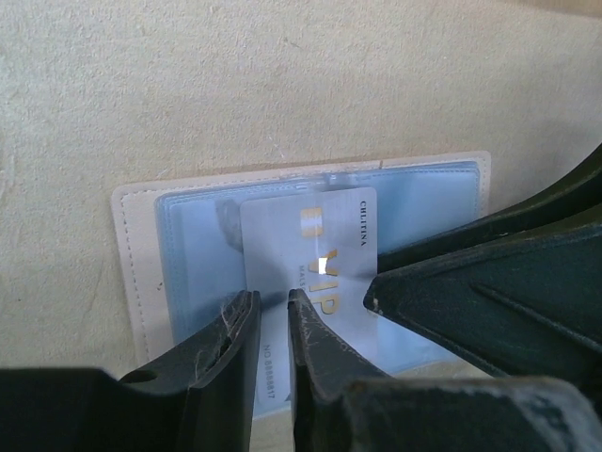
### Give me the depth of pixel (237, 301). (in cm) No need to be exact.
12 cm

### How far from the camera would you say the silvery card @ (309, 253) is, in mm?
160 mm

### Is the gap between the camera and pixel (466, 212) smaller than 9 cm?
No

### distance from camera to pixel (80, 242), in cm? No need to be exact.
13 cm

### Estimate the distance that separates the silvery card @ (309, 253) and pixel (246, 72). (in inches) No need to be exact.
3 in

